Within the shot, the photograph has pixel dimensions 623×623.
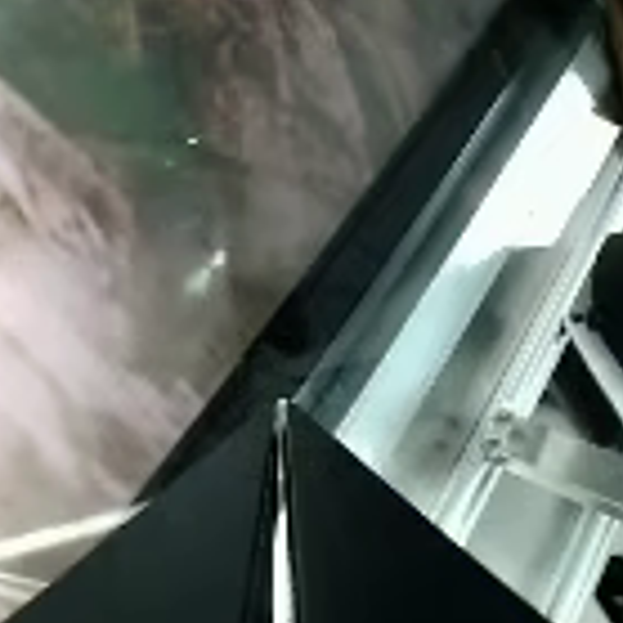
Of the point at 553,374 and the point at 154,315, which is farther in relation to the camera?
the point at 553,374

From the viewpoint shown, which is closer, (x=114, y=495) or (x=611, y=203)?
(x=114, y=495)

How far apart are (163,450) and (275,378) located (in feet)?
0.271

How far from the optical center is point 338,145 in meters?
0.637

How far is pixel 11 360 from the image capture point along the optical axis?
0.481 m

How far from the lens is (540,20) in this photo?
0.791 meters

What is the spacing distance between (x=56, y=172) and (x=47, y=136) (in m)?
0.017

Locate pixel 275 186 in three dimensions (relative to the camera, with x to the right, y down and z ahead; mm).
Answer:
(-20, -70, 600)

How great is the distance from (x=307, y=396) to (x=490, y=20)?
0.314 meters

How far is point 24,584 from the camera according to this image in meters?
0.481

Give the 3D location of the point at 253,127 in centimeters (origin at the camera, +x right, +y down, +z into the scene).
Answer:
(-3.2, -10.1, 59.0)

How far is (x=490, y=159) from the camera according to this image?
740 millimetres

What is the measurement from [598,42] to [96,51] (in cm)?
46.8

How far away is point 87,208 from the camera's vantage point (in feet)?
1.681

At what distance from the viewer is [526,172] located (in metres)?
0.768

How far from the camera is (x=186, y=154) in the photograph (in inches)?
21.88

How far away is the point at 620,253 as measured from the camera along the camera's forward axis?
777mm

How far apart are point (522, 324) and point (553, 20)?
0.775 feet

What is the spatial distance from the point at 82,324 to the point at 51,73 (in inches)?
4.70

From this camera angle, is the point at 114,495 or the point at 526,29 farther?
the point at 526,29

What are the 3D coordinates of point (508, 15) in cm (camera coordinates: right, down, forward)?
(14.0, -21.0, 76.3)
